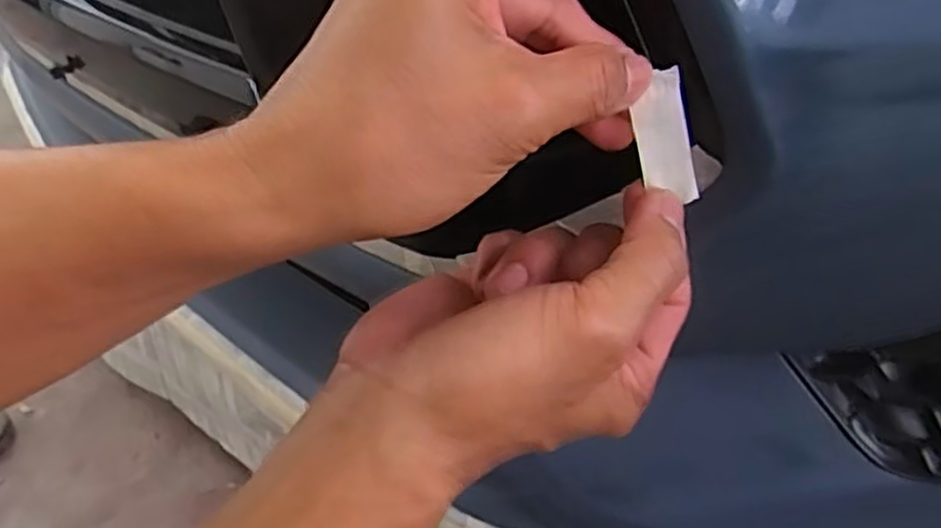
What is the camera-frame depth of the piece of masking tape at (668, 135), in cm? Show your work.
Opposite edges: (660, 70), (682, 204)
Real span across the view ≈ 4.5 cm
Span in pixels = √((682 - 660)² + (204 - 70)²) = 136 px
Focal length ≈ 770 px
Distance from the camera = focal length · real span / span in pixels = 770 · 4.5 / 136 = 25.5 cm
